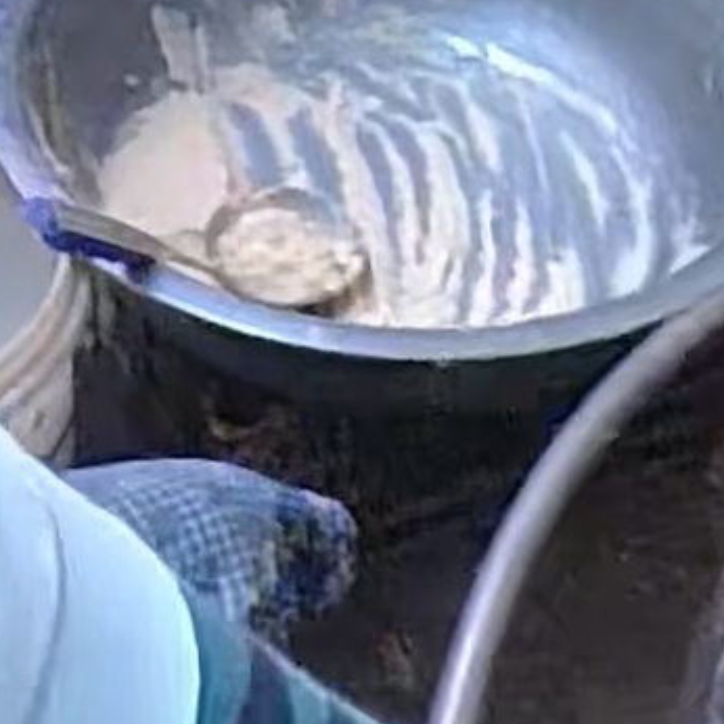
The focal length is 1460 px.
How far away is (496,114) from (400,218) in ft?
0.487

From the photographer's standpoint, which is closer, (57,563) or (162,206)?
(57,563)

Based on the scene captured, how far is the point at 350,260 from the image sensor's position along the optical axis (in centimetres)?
104.2

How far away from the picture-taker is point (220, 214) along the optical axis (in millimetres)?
1034

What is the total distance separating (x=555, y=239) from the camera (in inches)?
42.07

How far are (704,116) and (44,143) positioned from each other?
47.5 cm

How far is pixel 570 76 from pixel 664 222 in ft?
0.577

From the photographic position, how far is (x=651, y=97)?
111.8 centimetres

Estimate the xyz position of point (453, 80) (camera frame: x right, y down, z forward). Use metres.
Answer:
(0.076, -0.235, 1.206)

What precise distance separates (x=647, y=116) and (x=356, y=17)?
0.886ft

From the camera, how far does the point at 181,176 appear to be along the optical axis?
1.075 m

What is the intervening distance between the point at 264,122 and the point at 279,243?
0.164m

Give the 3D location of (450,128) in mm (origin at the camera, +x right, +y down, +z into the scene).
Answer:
(72, -189, 1175)

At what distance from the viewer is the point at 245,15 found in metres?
1.196

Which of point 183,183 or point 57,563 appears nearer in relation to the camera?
point 57,563

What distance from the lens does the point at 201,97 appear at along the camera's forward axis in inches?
45.45

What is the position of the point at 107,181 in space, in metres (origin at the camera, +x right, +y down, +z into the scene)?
(-0.190, -0.135, 1.082)

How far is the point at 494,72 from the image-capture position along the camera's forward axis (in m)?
1.200

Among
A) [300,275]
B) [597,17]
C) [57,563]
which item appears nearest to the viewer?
[57,563]

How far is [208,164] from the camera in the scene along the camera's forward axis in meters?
1.094

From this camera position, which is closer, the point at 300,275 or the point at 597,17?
the point at 300,275

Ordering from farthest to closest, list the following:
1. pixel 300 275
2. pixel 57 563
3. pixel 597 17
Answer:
pixel 597 17 → pixel 300 275 → pixel 57 563

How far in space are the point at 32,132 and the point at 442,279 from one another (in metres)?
0.307
